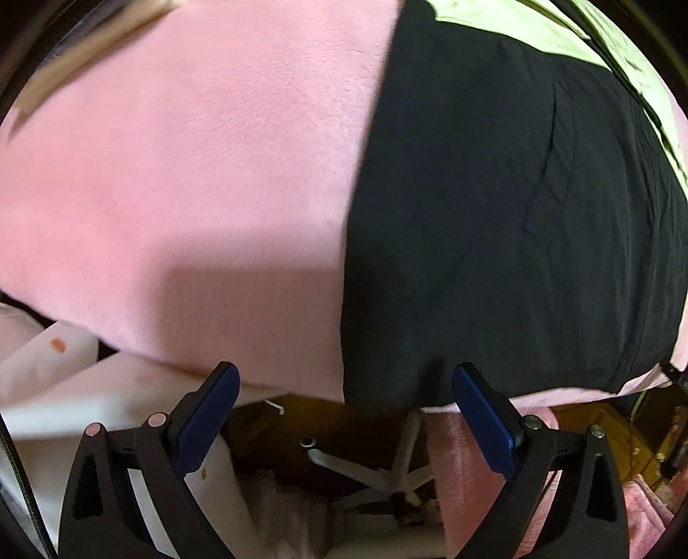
(1) Length of the straight line joining the spot at pixel (465, 353) and the spot at pixel (225, 83)?
(A) 133 millimeters
(B) 234 millimeters
Solution: B
(2) Distance of the spot at pixel (272, 111) relative to the spot at pixel (313, 238)?
(A) 181 millimeters
(B) 41 millimeters
(C) 86 millimeters
Solution: C
(3) Tell me the distance from the viewpoint to the spot at pixel (313, 238).
(A) 101 millimeters
(B) 298 millimeters
(C) 145 millimeters
(D) 208 millimeters
Solution: C
